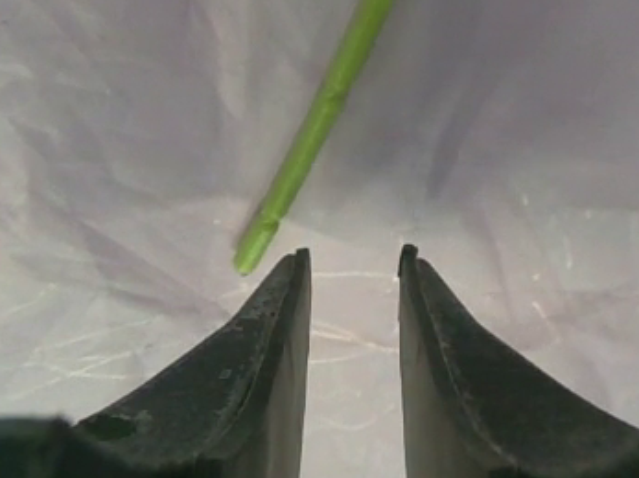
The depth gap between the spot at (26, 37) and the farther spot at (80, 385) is 1.6 inches.
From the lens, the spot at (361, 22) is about 5.3 inches away.
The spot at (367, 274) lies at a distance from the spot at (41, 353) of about 2.7 inches.
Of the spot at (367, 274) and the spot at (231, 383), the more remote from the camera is the spot at (367, 274).
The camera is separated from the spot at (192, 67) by 5.6 inches.
